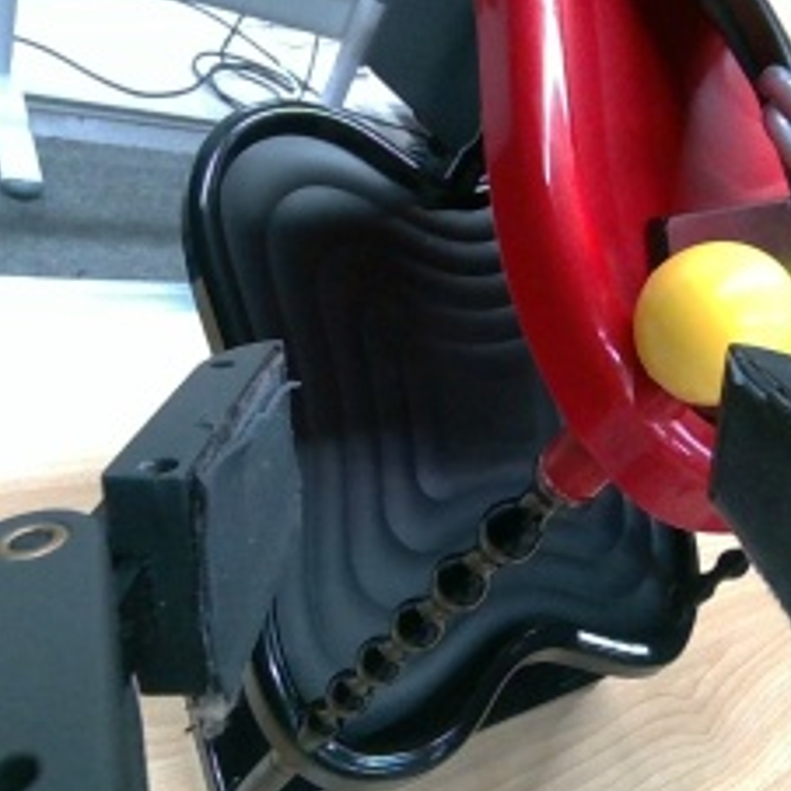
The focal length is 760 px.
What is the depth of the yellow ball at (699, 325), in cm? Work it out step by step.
Actual span: about 3.0 cm
Edges: (645, 363), (781, 270)
Span in the image = sqrt((781 - 645)^2 + (363 - 270)^2) = 165 px
Depth = focal length * actual span / span in the image = 760 * 3.0 / 165 = 13.8 cm
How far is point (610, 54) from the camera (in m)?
0.19
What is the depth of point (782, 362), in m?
0.10
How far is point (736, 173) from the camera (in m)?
0.22
